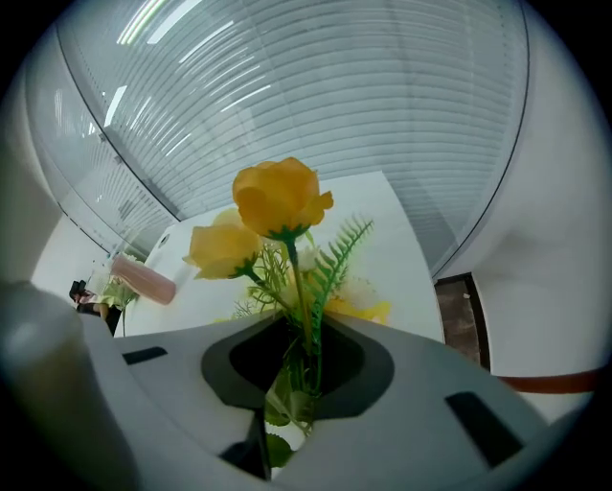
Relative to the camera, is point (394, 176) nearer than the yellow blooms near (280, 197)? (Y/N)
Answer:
N
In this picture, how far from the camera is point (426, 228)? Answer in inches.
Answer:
About 14.6 inches.
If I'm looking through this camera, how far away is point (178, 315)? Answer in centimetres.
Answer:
I'd say 20.7 centimetres.
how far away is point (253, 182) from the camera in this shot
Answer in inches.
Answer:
It's roughly 2.5 inches from the lens.
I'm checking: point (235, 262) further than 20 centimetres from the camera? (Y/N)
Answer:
N
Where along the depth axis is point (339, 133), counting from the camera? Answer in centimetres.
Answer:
I'd estimate 22.0 centimetres.
